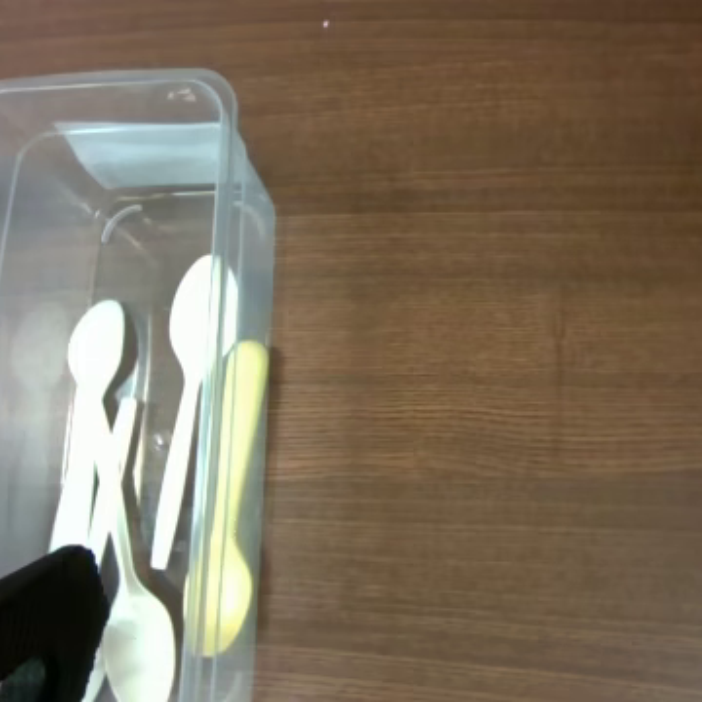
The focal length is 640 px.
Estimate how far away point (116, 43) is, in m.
0.409
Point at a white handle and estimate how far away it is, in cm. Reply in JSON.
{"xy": [168, 480], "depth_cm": 34.1}
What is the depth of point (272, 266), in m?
0.366
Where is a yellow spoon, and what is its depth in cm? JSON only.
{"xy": [229, 576], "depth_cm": 31.6}
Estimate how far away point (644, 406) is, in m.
0.331
